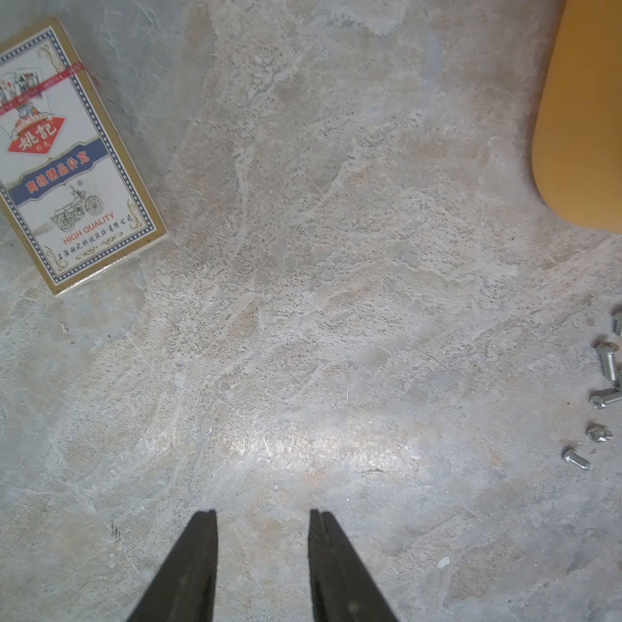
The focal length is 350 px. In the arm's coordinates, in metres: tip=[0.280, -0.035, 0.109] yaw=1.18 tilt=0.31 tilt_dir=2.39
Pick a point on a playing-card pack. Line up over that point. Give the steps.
Playing-card pack: pixel (47, 156)
Going straight down, the gripper lands at: (249, 387)
Gap right in the picture ≈ -0.083 m
Gap up in the picture ≈ 0.103 m
Picture right, in the arm's axes = (cos(yaw), sin(yaw)) = (cos(1.18), sin(1.18)) = (0.381, 0.925)
Picture up, in the arm's axes = (-sin(yaw), cos(yaw)) = (-0.925, 0.381)
Move = gap right × picture right + gap up × picture up = -0.083 × (0.381, 0.925) + 0.103 × (-0.925, 0.381) = (-0.127, -0.038) m
Goal = tip + move = (0.280, -0.035) + (-0.127, -0.038) = (0.153, -0.073) m
Distance to move = √((-0.127)² + (-0.038)²) = 0.133 m
Already lined up (within 0.02 m)? 0.133 ≥ 0.02, so no
